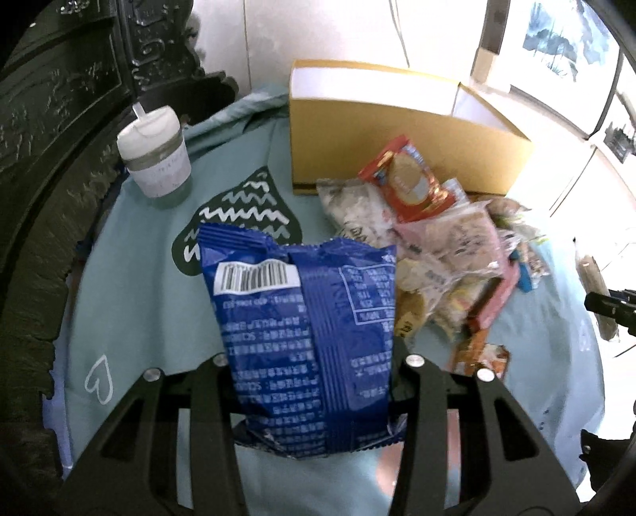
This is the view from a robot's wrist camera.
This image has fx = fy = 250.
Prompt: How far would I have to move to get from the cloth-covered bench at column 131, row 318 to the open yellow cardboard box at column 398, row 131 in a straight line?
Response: 12.5 inches

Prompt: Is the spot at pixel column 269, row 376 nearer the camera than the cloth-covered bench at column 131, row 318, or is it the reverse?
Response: The spot at pixel column 269, row 376

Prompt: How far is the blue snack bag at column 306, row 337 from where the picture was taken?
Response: 2.8 inches

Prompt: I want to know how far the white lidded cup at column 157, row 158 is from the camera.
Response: 8.2 inches

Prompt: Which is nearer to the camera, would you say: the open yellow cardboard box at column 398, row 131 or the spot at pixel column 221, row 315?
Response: The spot at pixel column 221, row 315

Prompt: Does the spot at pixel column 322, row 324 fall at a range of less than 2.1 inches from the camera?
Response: No

